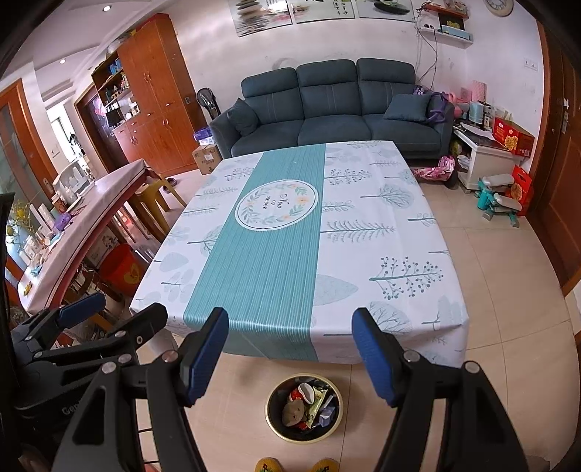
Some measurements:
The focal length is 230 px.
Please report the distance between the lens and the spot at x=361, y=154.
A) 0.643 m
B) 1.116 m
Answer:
A)
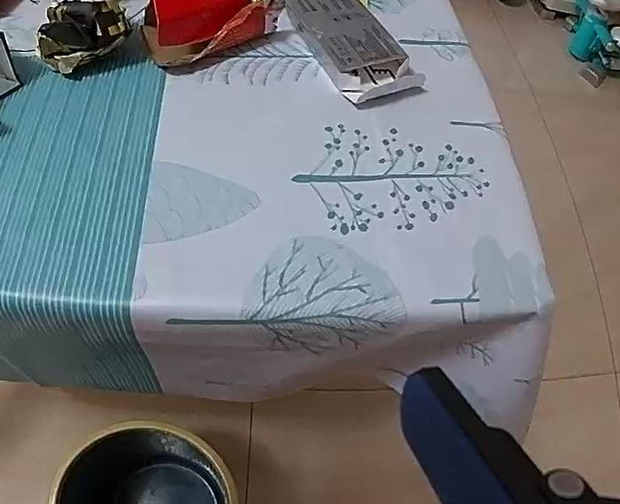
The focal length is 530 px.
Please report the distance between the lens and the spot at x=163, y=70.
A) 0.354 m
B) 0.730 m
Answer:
A)
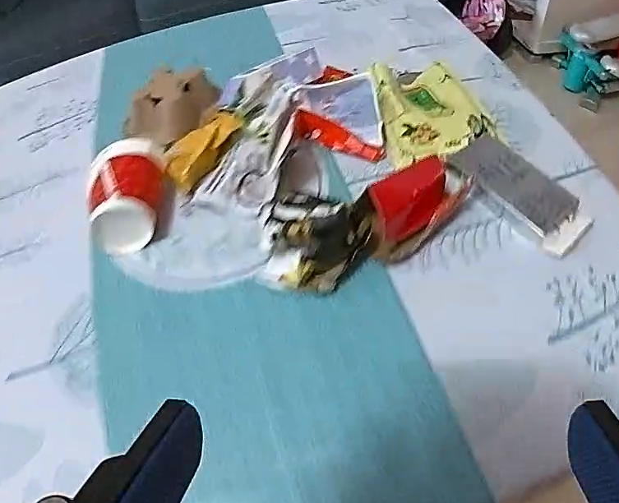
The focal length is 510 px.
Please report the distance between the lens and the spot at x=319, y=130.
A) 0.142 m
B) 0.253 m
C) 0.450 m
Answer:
C)
